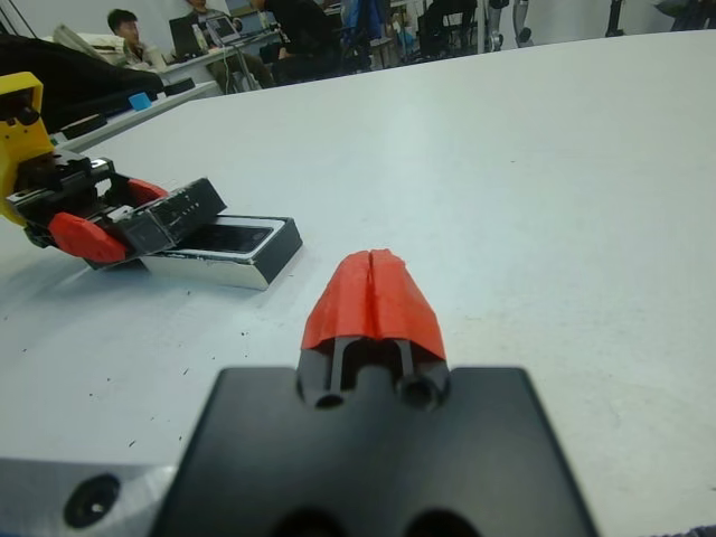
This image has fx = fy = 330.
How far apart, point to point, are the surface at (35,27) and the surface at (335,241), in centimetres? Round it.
around 234 cm
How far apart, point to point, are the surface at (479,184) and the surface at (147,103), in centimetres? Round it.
around 91 cm
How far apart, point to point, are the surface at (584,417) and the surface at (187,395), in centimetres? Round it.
around 16 cm
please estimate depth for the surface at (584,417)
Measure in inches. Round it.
around 4 in
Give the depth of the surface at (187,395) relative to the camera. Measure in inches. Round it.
around 6 in
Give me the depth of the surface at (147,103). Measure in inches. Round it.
around 31 in
